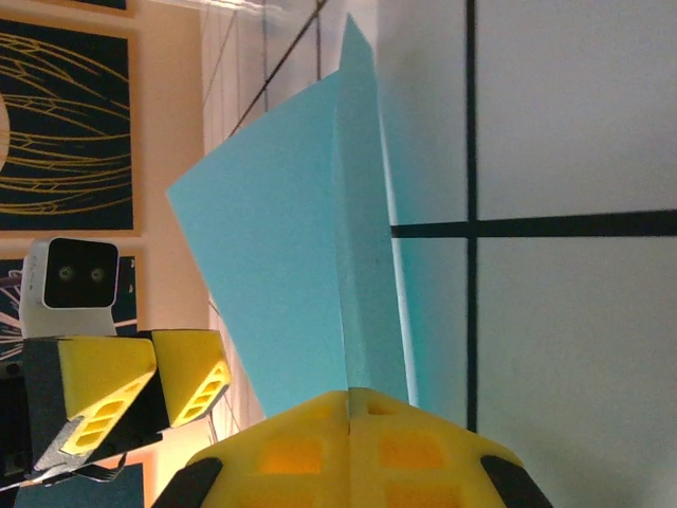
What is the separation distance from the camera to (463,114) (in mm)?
100

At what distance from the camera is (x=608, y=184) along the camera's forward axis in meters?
0.068

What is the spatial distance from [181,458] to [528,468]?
30.58 inches

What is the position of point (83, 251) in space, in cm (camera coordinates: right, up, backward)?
(-15.6, 0.4, -25.4)

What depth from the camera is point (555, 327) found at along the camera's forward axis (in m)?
0.079

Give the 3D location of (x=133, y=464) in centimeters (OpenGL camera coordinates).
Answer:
(-34.4, -34.5, -69.6)

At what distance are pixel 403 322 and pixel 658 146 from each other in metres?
0.081

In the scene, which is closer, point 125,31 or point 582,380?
point 582,380

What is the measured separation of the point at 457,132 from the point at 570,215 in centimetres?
3.8

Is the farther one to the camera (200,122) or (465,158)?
(200,122)

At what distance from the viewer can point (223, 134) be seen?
45.3 cm

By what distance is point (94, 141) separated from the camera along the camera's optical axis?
65.4 cm

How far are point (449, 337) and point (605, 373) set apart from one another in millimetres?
42

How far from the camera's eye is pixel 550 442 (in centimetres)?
8.1

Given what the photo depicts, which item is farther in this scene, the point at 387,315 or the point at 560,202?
the point at 387,315

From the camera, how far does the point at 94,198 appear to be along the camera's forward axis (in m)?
0.656

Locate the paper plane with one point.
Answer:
(308, 243)

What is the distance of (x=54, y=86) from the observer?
634 mm
